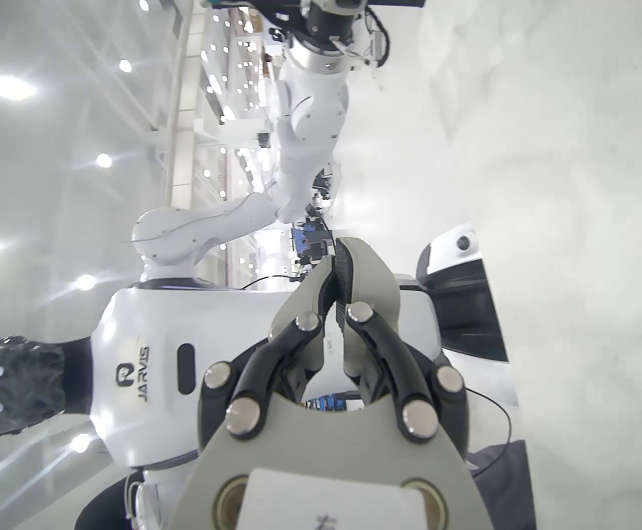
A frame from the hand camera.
Query: distance from camera to the point at (141, 19)? No need to be exact. Answer in a sentence.
Result: The distance from the camera to the point at (141, 19) comes out to 3.6 meters.
Query: How far into the scene is the point at (112, 262), counting from the camera? No need to be exact. Answer in a sentence.
Result: The point at (112, 262) lies at roughly 3.3 meters from the camera.
Query: What is the distance between the camera and the point at (506, 70)? No need to be exact. Answer in a sentence.
Result: Along the camera's viewing axis, the point at (506, 70) is 0.2 meters out.
Query: What is the depth value of the point at (146, 366)? No need to be exact. Answer in a sentence.
Result: Relative to the camera, the point at (146, 366) sits at a depth of 0.3 meters.
